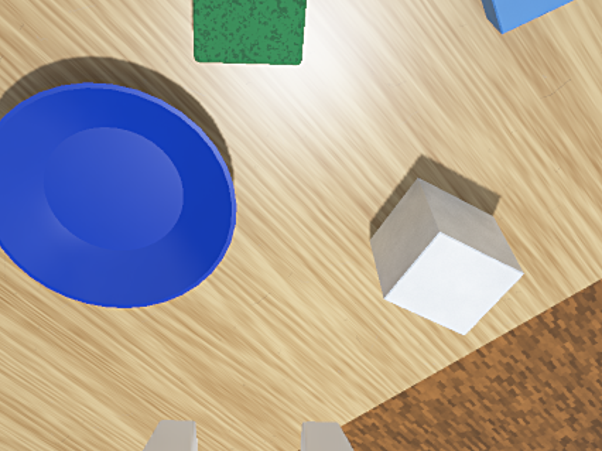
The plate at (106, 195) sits 13.9 inches from the gripper's fingertips.
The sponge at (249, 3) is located 11.5 inches from the end effector's fingertips.
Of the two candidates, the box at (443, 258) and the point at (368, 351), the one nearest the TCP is the box at (443, 258).
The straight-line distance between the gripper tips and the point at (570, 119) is 15.0 inches.
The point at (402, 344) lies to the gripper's right.
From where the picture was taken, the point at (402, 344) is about 20.9 inches away.
